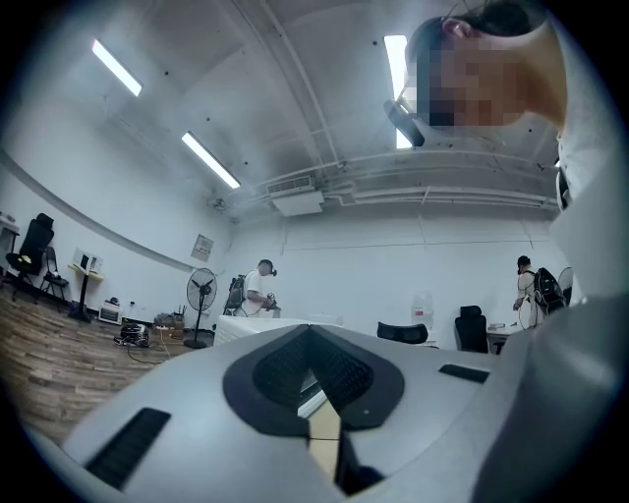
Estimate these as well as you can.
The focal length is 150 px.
> Compare the point at (294, 261) with the point at (259, 245): which one is closer to the camera?
The point at (294, 261).
> Compare the point at (436, 269) with the point at (215, 179): which one is closer to the camera?
The point at (436, 269).
> Measure the point at (371, 316) to the point at (259, 245), straight line. In cm, please.
279 cm.
> Depth reading at the point at (185, 164), in cm?
225 cm.
> Tell me how far into the scene the point at (365, 269) sits, measured from the camera. In cm, please.
237 cm.
> Looking at this photo, what's the depth of the point at (371, 316), in cm?
207 cm.
